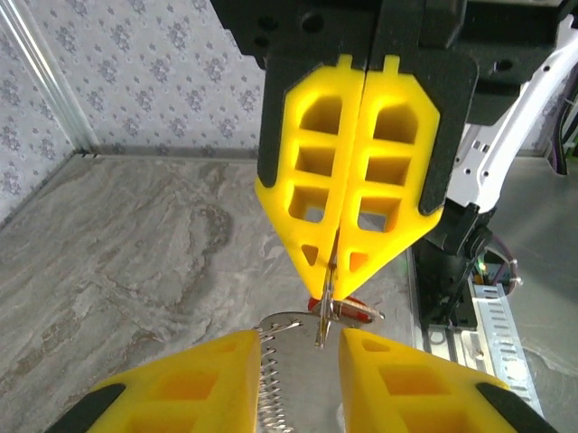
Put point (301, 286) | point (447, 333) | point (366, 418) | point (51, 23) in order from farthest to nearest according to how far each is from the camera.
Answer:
point (51, 23)
point (301, 286)
point (447, 333)
point (366, 418)

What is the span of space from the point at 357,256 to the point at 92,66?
826mm

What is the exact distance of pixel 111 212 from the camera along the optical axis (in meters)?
0.656

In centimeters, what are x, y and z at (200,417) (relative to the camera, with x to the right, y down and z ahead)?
(-1.5, 3.2, 5.6)

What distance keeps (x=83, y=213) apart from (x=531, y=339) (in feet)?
2.439

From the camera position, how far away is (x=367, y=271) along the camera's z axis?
9.8 cm

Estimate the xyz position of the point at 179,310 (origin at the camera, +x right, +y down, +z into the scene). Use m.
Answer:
(-0.161, 0.133, 0.500)

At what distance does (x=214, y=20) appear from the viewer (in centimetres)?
62.9

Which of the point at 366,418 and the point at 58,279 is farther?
the point at 58,279

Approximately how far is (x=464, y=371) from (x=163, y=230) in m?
0.605

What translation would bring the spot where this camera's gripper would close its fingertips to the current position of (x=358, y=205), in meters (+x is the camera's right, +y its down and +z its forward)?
(0.016, -0.038, 0.001)

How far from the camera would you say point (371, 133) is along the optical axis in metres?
0.089

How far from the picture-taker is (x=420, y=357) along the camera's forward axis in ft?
0.239

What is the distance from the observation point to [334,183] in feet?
0.305

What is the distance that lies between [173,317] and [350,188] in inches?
18.24

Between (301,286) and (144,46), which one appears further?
(144,46)

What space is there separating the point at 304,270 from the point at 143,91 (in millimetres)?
781

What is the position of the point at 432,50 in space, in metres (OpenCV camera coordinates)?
(0.033, -0.040, 0.083)

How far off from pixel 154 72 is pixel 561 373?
0.822m

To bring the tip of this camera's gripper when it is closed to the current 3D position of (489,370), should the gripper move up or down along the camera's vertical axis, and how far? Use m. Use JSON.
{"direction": "down", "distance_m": 0.147}

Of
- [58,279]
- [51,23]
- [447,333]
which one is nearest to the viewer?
[447,333]

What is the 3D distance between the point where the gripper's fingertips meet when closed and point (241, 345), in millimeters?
20

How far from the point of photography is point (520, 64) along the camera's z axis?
0.344 feet

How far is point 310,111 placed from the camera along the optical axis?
95 mm

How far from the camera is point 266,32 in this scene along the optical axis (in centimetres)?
10.7

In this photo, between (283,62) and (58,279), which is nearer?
(283,62)

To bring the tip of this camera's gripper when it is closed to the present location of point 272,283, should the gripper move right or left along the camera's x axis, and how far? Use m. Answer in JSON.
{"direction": "left", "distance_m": 0.032}
